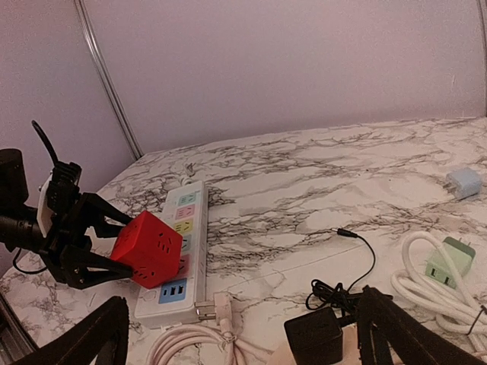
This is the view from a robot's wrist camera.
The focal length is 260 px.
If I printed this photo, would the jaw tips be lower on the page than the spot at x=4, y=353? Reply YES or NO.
NO.
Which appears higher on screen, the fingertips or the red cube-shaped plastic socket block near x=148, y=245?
The red cube-shaped plastic socket block near x=148, y=245.
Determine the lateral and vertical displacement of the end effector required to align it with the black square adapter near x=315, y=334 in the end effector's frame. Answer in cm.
4.8 cm right / 6.2 cm down.
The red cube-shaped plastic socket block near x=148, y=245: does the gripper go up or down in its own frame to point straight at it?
Down.
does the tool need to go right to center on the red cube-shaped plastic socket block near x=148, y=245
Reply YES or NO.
NO.
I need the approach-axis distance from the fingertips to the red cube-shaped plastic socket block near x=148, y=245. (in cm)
Approximately 14.1 cm.
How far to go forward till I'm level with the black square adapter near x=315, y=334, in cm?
Approximately 2.3 cm.
